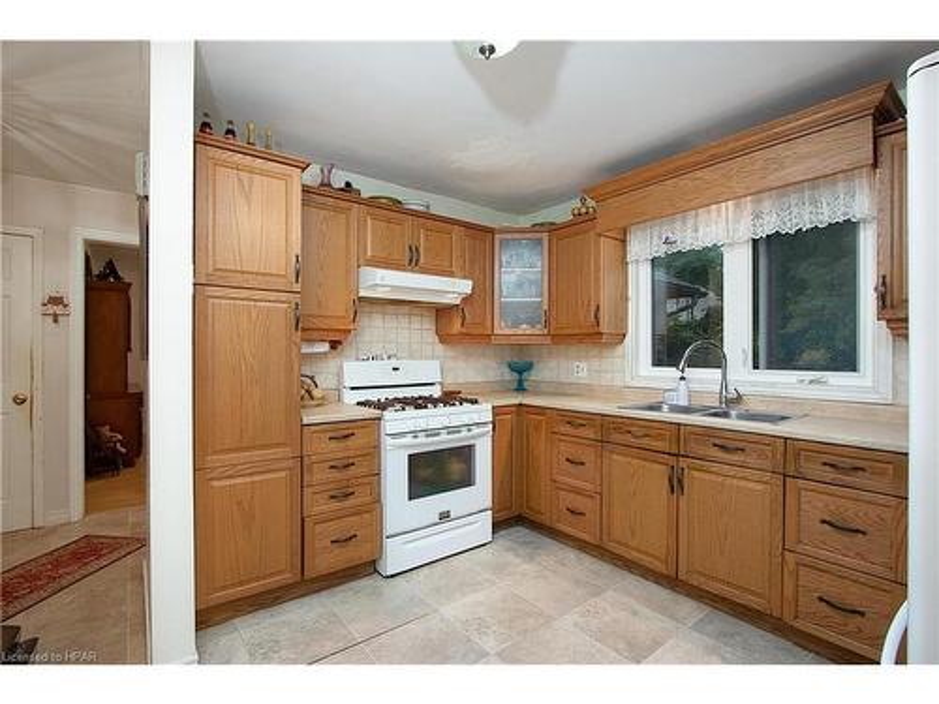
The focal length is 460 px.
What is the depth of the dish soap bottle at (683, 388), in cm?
273.2
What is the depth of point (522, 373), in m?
3.806
